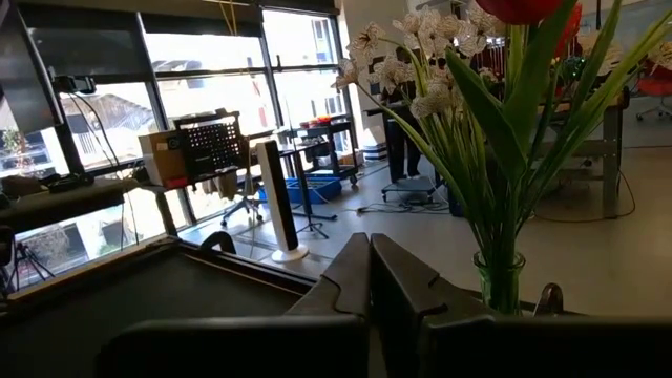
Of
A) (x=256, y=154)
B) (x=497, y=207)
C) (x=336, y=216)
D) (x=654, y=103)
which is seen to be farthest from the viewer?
(x=654, y=103)

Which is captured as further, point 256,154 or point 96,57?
point 96,57

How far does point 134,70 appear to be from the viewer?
11.448 ft

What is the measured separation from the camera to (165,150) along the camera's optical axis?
2270mm

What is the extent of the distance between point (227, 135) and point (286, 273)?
2.154 m

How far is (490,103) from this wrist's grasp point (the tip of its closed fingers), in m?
0.103

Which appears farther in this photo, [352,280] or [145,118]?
[145,118]

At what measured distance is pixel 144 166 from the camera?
246.8cm

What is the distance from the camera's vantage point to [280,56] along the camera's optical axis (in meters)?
4.749

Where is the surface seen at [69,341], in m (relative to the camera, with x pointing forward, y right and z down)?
(0.474, -0.385, 0.215)

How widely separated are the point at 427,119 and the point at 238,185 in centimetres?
374.1

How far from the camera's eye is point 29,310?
22.88 inches

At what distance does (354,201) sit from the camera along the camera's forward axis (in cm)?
392.4

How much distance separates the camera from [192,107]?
12.886 ft

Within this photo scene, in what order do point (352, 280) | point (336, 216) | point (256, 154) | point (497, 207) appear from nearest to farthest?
point (352, 280) → point (497, 207) → point (256, 154) → point (336, 216)

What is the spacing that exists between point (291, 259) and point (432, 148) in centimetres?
254.1

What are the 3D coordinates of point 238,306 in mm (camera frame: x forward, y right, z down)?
(494, -152, 170)

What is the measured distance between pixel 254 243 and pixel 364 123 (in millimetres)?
2910

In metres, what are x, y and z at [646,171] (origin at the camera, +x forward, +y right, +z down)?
(3.284, 2.955, -0.172)

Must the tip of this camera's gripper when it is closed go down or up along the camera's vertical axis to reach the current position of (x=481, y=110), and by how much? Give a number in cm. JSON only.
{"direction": "up", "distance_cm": 5.8}

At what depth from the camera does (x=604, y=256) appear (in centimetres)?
201.9

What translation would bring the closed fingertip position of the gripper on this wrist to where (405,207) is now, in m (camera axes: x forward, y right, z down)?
(3.381, 0.632, 0.166)

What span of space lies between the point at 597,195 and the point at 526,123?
11.360 ft

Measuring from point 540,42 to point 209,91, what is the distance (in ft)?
14.487

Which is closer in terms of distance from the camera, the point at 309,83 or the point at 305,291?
the point at 305,291

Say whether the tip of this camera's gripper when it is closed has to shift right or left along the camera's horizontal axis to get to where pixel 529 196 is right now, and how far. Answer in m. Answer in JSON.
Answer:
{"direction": "right", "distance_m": 0.106}

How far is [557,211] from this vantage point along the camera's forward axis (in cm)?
275.9
